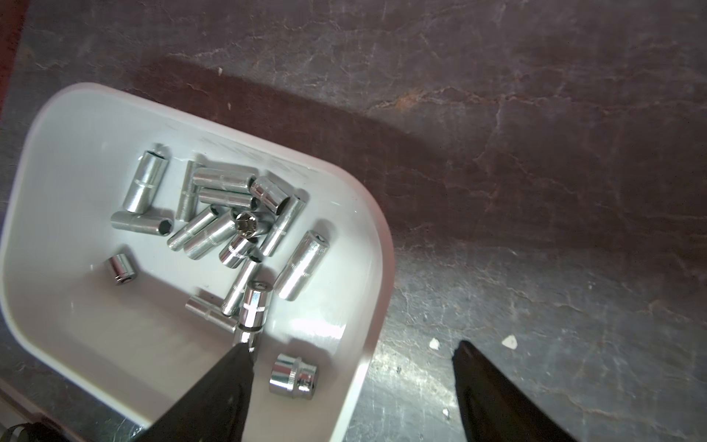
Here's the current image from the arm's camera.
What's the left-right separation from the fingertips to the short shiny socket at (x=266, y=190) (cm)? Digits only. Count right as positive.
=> -6.5
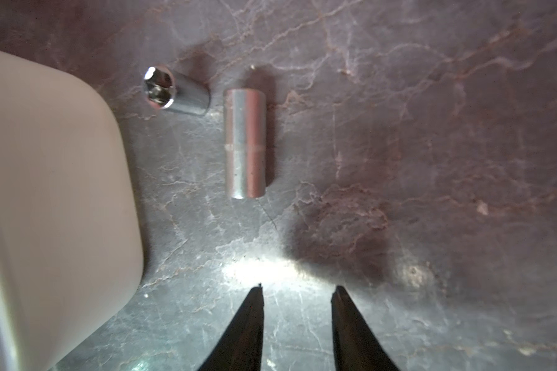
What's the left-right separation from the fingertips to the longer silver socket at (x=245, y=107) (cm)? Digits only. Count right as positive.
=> -2.2
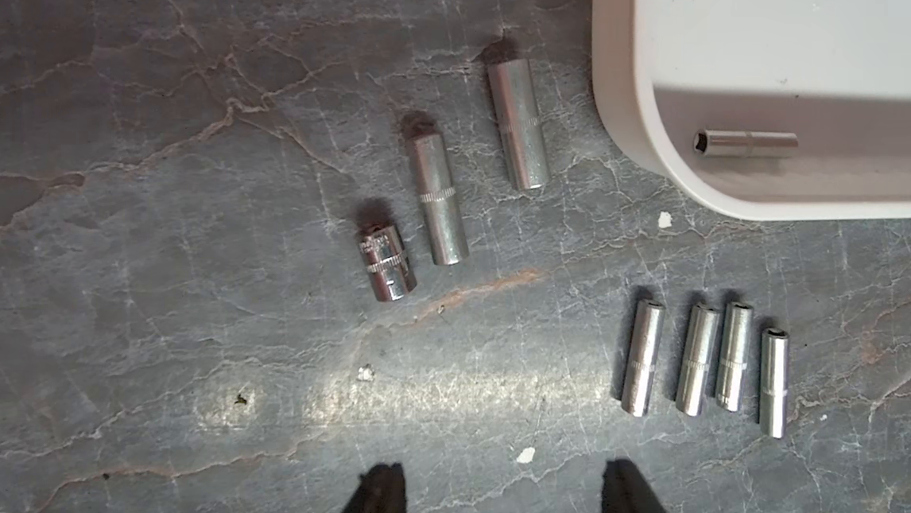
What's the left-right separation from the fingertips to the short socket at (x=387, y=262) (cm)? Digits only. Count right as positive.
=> -4.2
